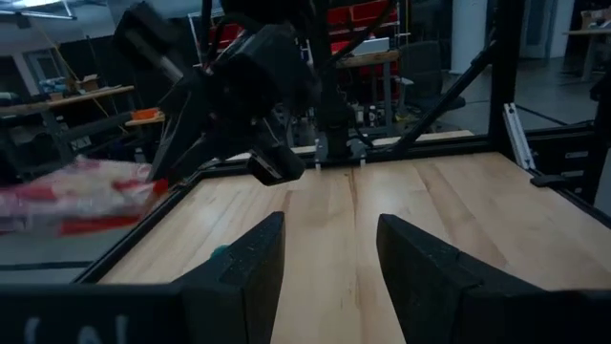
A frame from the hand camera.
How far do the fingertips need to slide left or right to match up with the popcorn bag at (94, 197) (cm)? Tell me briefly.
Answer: It's 13.3cm left.
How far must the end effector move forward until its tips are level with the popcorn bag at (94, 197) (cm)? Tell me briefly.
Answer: The popcorn bag at (94, 197) is 6.4cm ahead.
